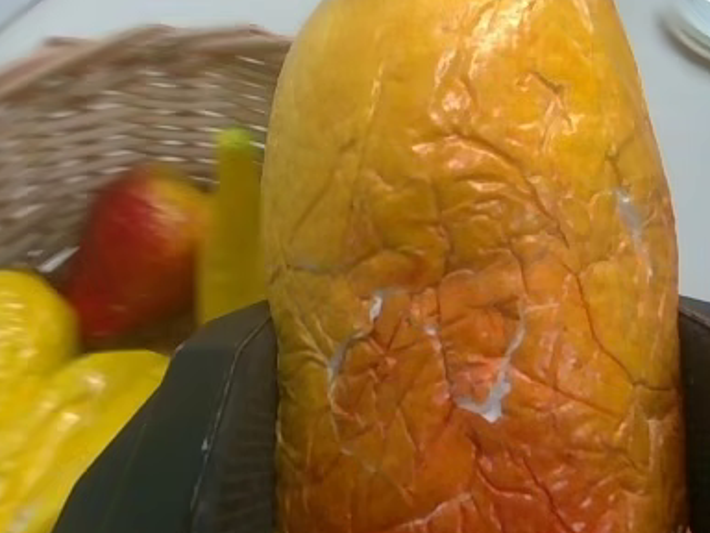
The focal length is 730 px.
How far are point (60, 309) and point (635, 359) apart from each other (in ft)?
0.668

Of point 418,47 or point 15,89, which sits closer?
point 418,47

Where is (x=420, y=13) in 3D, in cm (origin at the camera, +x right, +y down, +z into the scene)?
(0.7, -2.8, 8.1)

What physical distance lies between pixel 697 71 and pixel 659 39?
0.097 feet

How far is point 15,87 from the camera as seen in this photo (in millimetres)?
218

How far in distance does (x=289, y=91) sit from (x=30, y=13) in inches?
14.68

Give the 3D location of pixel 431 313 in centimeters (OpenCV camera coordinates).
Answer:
(0.8, 0.5, 7.6)

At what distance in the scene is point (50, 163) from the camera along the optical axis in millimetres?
240

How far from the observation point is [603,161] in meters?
0.078

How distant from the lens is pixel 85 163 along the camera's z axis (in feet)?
0.816

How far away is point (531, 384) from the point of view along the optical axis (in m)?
0.072

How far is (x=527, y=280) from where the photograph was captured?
0.074 meters

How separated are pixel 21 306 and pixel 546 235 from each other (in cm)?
19.8

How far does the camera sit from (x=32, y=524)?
182mm

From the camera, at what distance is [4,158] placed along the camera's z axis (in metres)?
0.227

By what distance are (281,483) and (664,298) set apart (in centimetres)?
4.8

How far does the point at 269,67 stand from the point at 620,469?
0.650ft

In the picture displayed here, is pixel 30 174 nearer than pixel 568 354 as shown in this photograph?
No

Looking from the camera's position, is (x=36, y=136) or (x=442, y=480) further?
(x=36, y=136)

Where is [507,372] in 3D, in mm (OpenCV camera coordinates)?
(15, 11, 73)

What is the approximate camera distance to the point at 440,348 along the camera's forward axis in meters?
0.075
